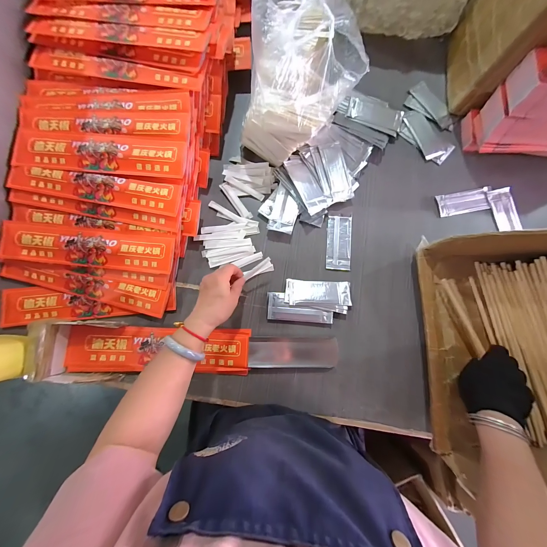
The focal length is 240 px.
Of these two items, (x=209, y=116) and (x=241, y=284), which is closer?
(x=241, y=284)

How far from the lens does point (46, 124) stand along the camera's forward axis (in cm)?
45.3

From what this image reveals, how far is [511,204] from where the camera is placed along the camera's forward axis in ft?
1.629

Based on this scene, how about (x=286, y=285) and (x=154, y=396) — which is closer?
(x=154, y=396)

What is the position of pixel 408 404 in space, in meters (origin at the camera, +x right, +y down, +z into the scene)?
(0.253, 0.245, 0.443)

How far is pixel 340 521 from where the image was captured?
20.2 cm

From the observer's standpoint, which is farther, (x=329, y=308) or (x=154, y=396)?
(x=329, y=308)

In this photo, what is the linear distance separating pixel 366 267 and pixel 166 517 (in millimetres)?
449

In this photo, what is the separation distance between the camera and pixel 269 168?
1.617ft

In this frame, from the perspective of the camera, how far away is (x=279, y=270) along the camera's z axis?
479 mm

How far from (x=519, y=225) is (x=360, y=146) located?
0.363 m

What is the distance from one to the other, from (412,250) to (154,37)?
24.59 inches

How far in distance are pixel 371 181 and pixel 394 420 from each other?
473 millimetres

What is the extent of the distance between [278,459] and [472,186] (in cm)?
62.5

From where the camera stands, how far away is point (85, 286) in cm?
46.2

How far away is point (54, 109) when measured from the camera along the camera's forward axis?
1.489 feet

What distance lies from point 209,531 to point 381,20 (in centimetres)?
90.7

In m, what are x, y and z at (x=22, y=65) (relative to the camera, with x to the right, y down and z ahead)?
(-0.475, -0.393, 0.448)

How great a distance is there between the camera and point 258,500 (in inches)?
8.03

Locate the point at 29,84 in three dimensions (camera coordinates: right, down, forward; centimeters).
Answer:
(-47.5, -36.8, 46.1)

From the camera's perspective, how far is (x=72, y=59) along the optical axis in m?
0.447
